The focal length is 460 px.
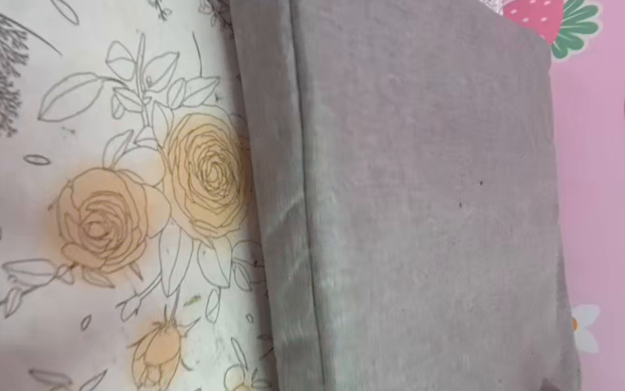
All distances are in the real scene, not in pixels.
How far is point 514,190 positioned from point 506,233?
34mm

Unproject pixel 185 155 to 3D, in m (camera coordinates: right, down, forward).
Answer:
(-0.040, -0.011, 0.138)

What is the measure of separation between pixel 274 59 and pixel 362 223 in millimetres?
55

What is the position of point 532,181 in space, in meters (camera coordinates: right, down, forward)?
(0.153, -0.007, 0.345)

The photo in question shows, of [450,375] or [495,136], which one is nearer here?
[450,375]

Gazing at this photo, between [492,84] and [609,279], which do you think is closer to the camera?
[492,84]

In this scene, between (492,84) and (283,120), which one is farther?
(492,84)

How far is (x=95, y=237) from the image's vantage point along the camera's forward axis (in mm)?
112

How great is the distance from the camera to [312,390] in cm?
13.3

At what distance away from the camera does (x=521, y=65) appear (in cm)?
34.6

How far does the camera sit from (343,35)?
0.500 feet

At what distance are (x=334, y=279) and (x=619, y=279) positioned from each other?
428 millimetres

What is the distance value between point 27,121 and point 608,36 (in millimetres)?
516

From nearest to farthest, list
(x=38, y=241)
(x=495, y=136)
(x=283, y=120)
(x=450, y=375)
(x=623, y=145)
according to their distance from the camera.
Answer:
1. (x=38, y=241)
2. (x=283, y=120)
3. (x=450, y=375)
4. (x=495, y=136)
5. (x=623, y=145)

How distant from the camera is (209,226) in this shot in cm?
14.3

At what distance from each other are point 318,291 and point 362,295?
21mm

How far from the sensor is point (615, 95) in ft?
1.53

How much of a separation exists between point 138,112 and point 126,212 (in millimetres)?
27

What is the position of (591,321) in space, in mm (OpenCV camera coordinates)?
(266, 117, 469)

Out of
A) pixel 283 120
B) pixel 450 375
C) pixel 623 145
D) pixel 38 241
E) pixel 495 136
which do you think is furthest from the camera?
pixel 623 145

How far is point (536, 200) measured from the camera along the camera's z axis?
1.132ft

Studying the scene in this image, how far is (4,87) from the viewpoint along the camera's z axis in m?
0.10

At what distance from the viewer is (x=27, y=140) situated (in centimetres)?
10.1
